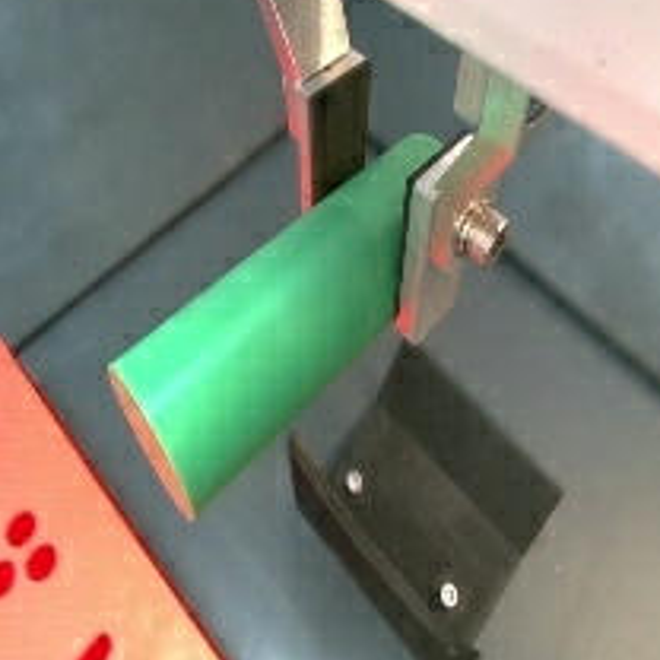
**How much further away from here is the spot at (x=391, y=58) than the spot at (x=490, y=131)? Use millimetres.**
That's about 327 mm.

**What's the distance between the spot at (x=182, y=217) and the spot at (x=90, y=49)? Use millimetres.**
Around 111 mm.

**Depth reading at the spot at (x=182, y=217)? Use millimetres.**
About 425 mm.

**Give me the range from the camera to the spot at (x=90, y=49). Use millimetres.**
It's 377 mm away.

**Is the spot at (x=372, y=207) less than 72 mm from the camera?**
No

**What's the z-distance of the spot at (x=645, y=395) from the camera? Use millimetres.**
347 mm, roughly.

**how far away is the spot at (x=645, y=395) from the spot at (x=490, y=131)
Use millimetres.**
My estimate is 307 mm.

